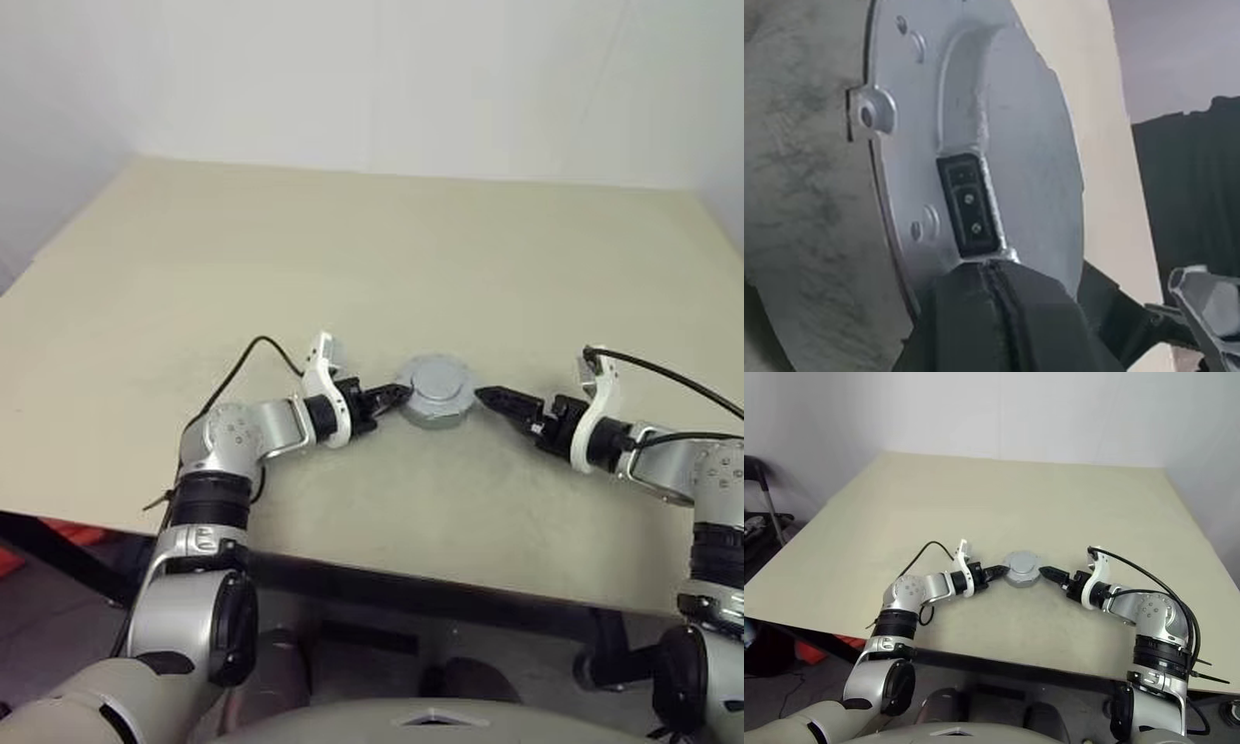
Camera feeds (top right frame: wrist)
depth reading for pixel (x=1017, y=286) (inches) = 3
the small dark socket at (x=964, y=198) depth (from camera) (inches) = 4
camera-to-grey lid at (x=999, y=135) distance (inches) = 5
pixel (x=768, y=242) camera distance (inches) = 4
